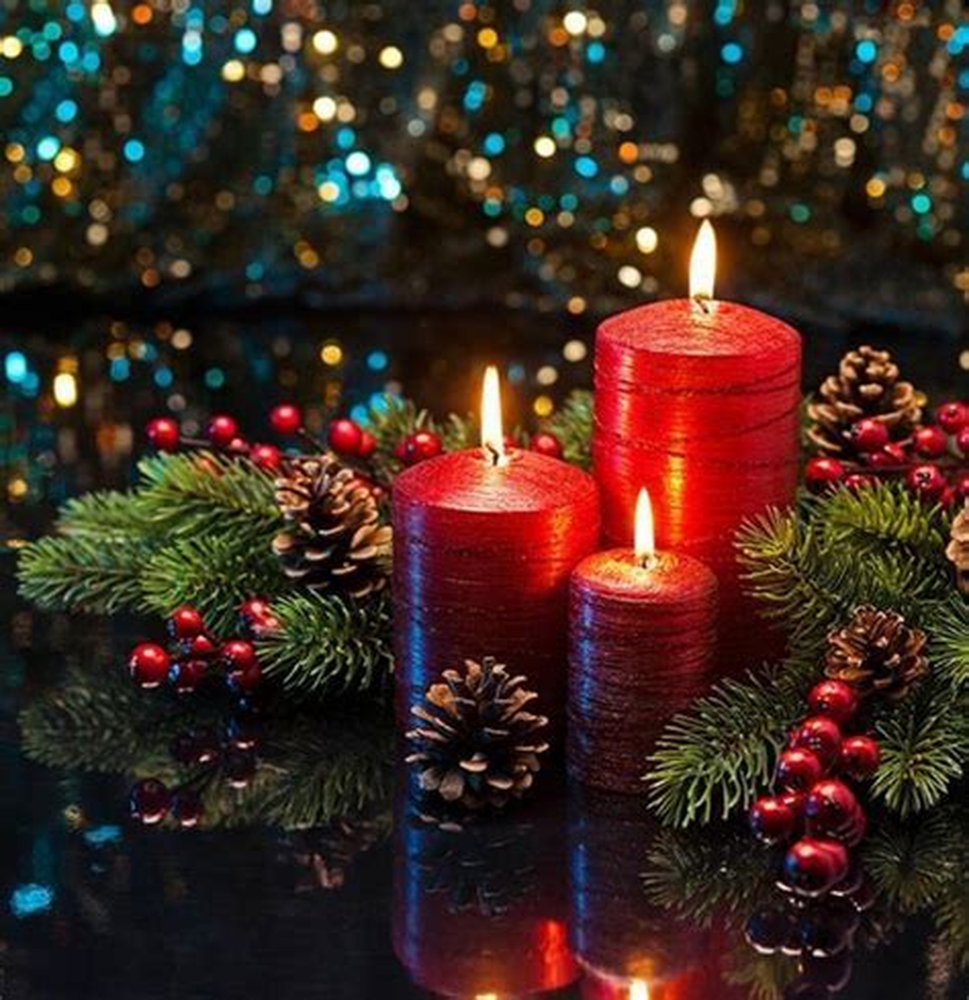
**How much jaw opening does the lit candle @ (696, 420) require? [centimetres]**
About 6.6 cm.

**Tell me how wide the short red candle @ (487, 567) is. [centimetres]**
I'd say 5.9 cm.

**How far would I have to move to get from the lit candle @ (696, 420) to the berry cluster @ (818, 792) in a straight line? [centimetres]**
It's about 14.0 cm.

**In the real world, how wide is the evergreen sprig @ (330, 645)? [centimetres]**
I'd put it at 3.4 cm.

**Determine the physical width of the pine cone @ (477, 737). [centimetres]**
It measures about 4.6 cm.

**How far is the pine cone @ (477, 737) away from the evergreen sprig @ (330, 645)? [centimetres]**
Just about 9.7 cm.

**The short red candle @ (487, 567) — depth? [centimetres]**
Around 113.9 cm.

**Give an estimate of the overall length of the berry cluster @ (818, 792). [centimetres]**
close to 6.8 cm

